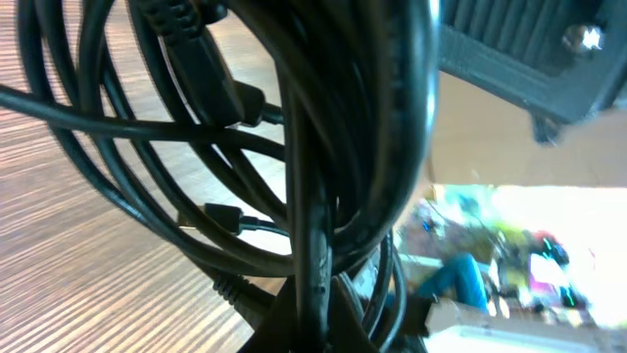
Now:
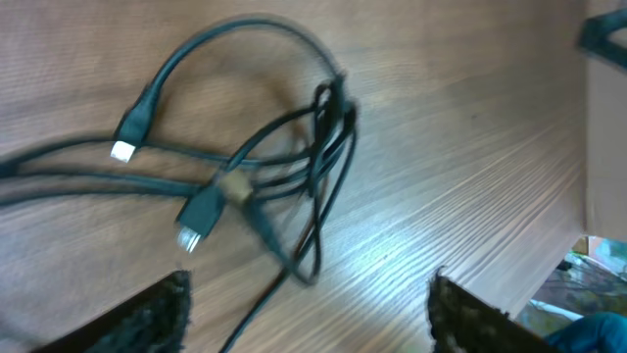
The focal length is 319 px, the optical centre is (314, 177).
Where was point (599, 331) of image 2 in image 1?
[456, 271]
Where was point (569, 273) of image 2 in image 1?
[434, 228]
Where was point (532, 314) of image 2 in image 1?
[413, 270]
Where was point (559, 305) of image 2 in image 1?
[429, 256]
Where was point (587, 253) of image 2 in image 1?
[436, 202]
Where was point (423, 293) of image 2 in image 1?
hidden
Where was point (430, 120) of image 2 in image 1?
hidden
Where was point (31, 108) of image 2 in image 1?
out of view
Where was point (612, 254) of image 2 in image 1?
[461, 210]
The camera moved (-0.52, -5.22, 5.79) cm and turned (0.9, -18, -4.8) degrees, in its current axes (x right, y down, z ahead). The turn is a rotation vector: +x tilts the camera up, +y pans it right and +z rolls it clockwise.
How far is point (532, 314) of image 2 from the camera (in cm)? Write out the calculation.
Same point in image 1: (413, 270)
Lens distortion: small
Without the rotation = (413, 270) rotated by (-0.9, 18, 4.8) degrees = (530, 305)
Shift in y = 305 - 314 = -9 px, too small to triangulate
Depth by eye ~ 196.4 cm
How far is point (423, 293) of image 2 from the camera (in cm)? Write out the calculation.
Same point in image 1: hidden, so can't triangulate
Depth by eye ~ 36.5 cm
